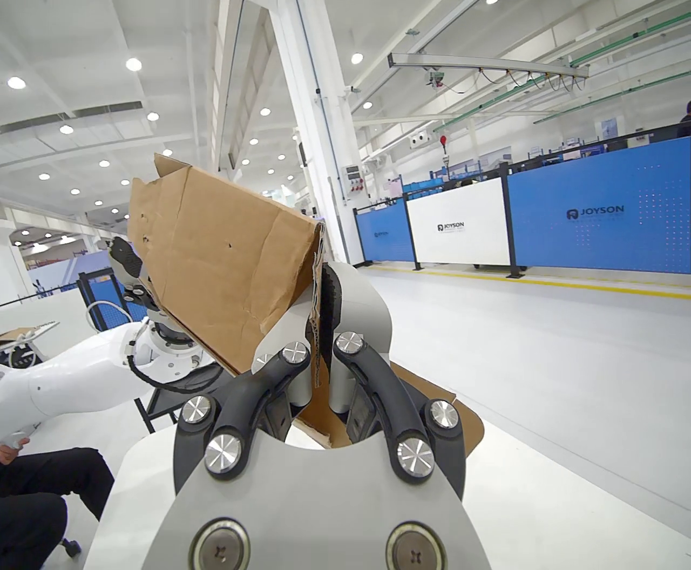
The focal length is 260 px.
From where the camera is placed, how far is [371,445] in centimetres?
6.1

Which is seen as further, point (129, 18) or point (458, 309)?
point (129, 18)

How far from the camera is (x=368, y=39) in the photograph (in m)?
3.52

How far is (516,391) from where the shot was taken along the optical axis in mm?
1213

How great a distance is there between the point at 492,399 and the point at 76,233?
23.906 feet

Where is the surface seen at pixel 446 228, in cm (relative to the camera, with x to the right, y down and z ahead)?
(148.5, -64.6, 314.0)

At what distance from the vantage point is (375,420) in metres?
0.07

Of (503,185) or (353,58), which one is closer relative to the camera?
(503,185)

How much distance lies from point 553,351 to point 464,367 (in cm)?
51.5

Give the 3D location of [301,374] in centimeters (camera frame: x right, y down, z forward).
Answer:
(-0.8, 3.0, 8.4)

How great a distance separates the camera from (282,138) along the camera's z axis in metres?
5.14

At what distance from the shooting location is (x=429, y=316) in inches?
89.48

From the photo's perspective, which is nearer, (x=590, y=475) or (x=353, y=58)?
(x=590, y=475)

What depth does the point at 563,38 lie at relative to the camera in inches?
127.15

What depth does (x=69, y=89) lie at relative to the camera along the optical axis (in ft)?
10.18

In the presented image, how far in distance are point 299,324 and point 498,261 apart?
327.6 cm

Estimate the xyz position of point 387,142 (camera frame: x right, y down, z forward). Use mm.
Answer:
(1287, -2899, 5291)

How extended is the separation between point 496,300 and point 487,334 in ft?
2.08

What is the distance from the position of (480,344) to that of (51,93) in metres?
5.48

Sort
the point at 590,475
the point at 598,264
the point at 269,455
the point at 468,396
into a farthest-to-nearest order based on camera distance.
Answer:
1. the point at 598,264
2. the point at 468,396
3. the point at 590,475
4. the point at 269,455

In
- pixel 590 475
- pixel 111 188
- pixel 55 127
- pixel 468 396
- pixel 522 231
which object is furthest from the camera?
pixel 111 188

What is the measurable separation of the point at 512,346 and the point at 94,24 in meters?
4.93

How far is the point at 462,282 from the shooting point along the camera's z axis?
2.85 meters
